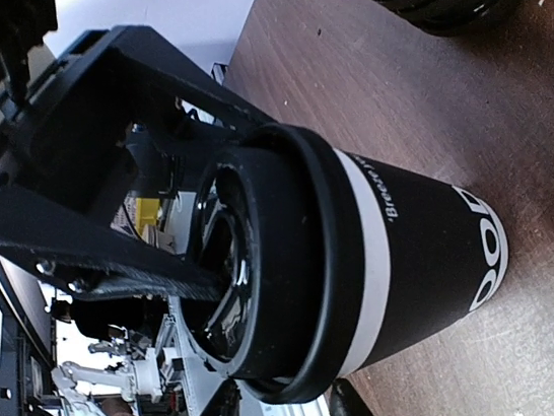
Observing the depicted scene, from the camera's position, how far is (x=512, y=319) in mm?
128

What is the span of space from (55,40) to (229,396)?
56.9cm

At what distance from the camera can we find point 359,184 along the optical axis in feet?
0.296

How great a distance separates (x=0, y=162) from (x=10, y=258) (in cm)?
3.8

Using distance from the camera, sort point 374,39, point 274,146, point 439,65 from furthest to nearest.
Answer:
point 374,39, point 439,65, point 274,146

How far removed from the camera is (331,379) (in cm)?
8.6

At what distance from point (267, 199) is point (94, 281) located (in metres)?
0.084

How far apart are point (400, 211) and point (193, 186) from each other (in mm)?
353

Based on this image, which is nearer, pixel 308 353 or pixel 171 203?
pixel 308 353

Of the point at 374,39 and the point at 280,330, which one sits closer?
the point at 280,330

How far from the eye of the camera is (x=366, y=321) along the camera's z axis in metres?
0.084

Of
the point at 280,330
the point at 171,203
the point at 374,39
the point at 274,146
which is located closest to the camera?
the point at 280,330

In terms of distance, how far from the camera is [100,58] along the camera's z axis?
0.378 feet

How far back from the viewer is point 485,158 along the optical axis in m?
0.146

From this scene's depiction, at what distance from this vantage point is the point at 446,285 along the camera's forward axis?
10.2 centimetres

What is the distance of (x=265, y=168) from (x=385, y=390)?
18.3 cm

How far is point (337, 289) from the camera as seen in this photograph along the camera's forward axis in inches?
3.07

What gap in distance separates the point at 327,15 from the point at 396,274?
257mm

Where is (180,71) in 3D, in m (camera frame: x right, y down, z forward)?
(-0.036, -0.051, 0.119)

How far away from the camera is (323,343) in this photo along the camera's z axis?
0.079 meters

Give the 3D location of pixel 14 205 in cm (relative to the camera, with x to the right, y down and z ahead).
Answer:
(-8.0, -0.1, 8.4)

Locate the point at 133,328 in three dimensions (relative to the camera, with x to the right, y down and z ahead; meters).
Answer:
(-1.195, 0.996, 2.577)
